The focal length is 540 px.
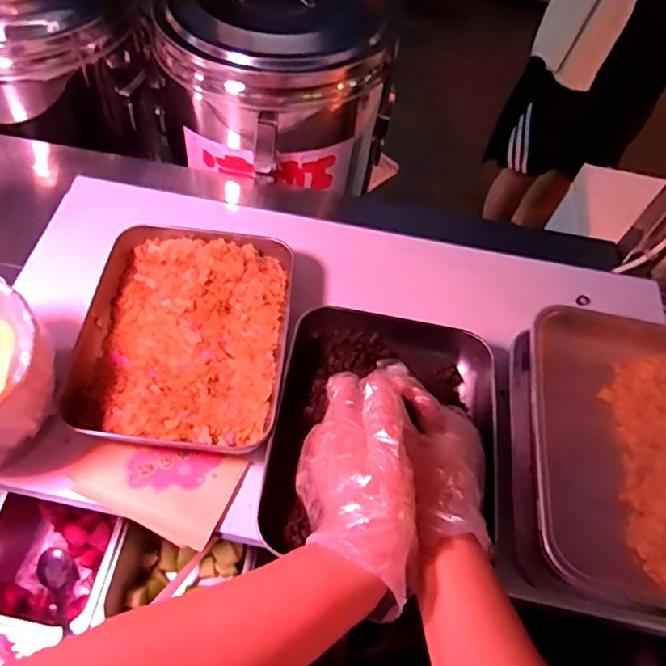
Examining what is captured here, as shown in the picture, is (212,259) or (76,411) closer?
(76,411)

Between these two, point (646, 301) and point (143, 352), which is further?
point (646, 301)

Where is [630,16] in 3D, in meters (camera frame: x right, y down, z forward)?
(0.613, -0.658, 1.272)

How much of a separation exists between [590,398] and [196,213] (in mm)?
489

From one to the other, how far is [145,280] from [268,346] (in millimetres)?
159

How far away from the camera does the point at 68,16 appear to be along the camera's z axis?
73.5 centimetres

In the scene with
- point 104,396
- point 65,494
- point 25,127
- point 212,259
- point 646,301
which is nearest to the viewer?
point 65,494

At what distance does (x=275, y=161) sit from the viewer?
71.3 centimetres

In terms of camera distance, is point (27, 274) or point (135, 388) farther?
point (27, 274)

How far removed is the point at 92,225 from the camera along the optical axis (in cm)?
66.3

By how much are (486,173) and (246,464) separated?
95.10 inches

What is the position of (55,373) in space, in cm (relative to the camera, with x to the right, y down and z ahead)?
(-25.0, 3.7, 46.4)

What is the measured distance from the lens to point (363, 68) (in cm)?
70.2

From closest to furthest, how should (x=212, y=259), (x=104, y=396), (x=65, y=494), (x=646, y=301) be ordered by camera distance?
(x=65, y=494) → (x=104, y=396) → (x=212, y=259) → (x=646, y=301)

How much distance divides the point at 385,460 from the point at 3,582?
0.546 meters

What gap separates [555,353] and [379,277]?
217mm

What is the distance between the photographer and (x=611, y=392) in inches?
21.23

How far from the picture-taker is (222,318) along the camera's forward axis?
22.84 inches

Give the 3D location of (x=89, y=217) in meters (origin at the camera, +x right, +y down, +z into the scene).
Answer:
(-0.307, -0.144, 0.667)

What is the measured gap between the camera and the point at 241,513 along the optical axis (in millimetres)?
476

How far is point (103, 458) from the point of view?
19.01 inches

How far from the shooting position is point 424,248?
2.253ft

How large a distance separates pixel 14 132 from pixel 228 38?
340mm
